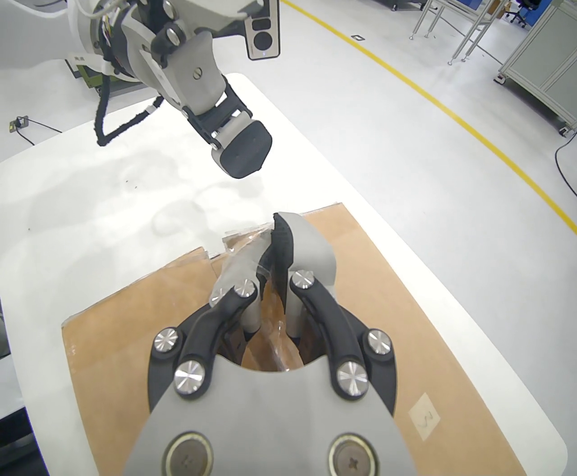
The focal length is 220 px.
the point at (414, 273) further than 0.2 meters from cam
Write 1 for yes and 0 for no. 1
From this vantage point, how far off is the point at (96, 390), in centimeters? About 12.0 centimeters.
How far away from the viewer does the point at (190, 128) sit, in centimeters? Looks like 45.0 centimeters.
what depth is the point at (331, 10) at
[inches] Depth: 94.8 inches.
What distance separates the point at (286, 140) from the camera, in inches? That's 17.6 inches.
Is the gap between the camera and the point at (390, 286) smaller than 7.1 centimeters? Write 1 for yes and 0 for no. 0
